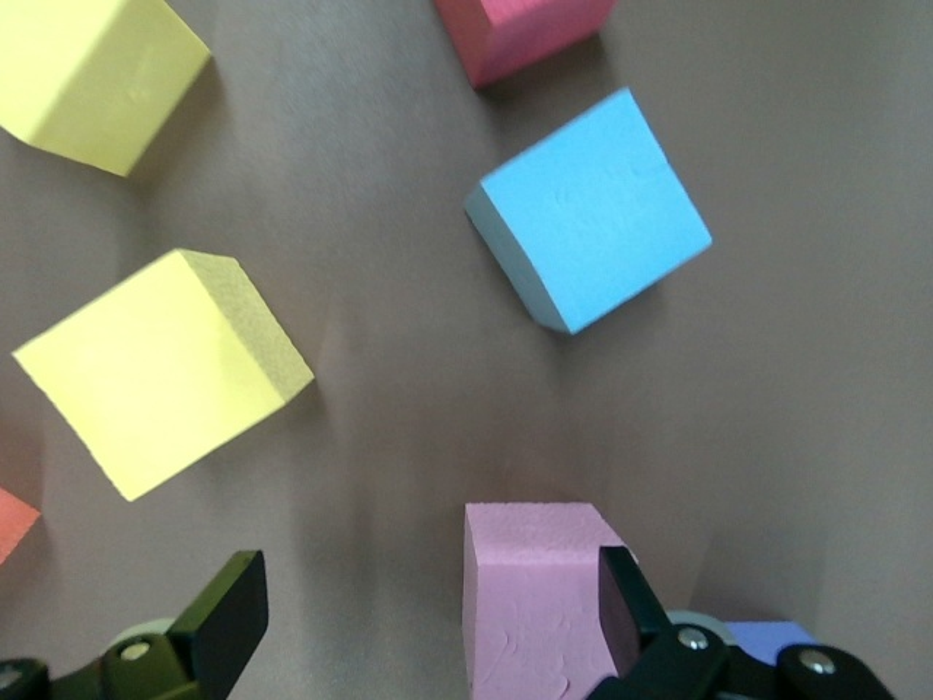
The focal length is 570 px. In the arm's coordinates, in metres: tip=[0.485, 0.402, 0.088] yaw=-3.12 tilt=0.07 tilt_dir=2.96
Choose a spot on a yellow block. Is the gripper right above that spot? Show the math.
Yellow block: at (177, 360)
Going straight down, the gripper lands at: (430, 458)
Offset right in the image ≈ -0.081 m
Offset up in the image ≈ 0.055 m
Image right, in the arm's axes = (cos(yaw), sin(yaw)) = (cos(-3.12), sin(-3.12)) = (-1.000, -0.022)
Image up, in the arm's axes = (-sin(yaw), cos(yaw)) = (0.022, -1.000)
Move = offset right × image right + offset up × image up = -0.081 × (-1.000, -0.022) + 0.055 × (0.022, -1.000) = (0.082, -0.053) m
Target = tip + move = (0.485, 0.402) + (0.082, -0.053) = (0.567, 0.349) m
Distance to move = √(0.082² + (-0.053)²) = 0.098 m
Lined up (within 0.02 m)? 0.098 ≥ 0.02, so no
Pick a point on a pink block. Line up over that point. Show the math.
Pink block: at (532, 635)
Going straight down, the gripper lands at: (430, 458)
Offset right in the image ≈ 0.036 m
Offset up in the image ≈ -0.049 m
Image right, in the arm's axes = (cos(yaw), sin(yaw)) = (cos(-3.12), sin(-3.12)) = (-1.000, -0.022)
Image up, in the arm's axes = (-sin(yaw), cos(yaw)) = (0.022, -1.000)
Move = offset right × image right + offset up × image up = 0.036 × (-1.000, -0.022) + (-0.049) × (0.022, -1.000) = (-0.037, 0.048) m
Target = tip + move = (0.485, 0.402) + (-0.037, 0.048) = (0.448, 0.450) m
Distance to move = √((-0.037)² + 0.048²) = 0.061 m
Lined up before the move (within 0.02 m)? 0.061 ≥ 0.02, so no
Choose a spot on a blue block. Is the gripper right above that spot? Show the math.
Blue block: at (588, 218)
Going straight down, the gripper lands at: (430, 458)
Offset right in the image ≈ 0.055 m
Offset up in the image ≈ 0.100 m
Image right, in the arm's axes = (cos(yaw), sin(yaw)) = (cos(-3.12), sin(-3.12)) = (-1.000, -0.022)
Image up, in the arm's axes = (-sin(yaw), cos(yaw)) = (0.022, -1.000)
Move = offset right × image right + offset up × image up = 0.055 × (-1.000, -0.022) + 0.100 × (0.022, -1.000) = (-0.053, -0.101) m
Target = tip + move = (0.485, 0.402) + (-0.053, -0.101) = (0.432, 0.301) m
Distance to move = √((-0.053)² + (-0.101)²) = 0.114 m
Lined up (within 0.02 m)? 0.114 ≥ 0.02, so no
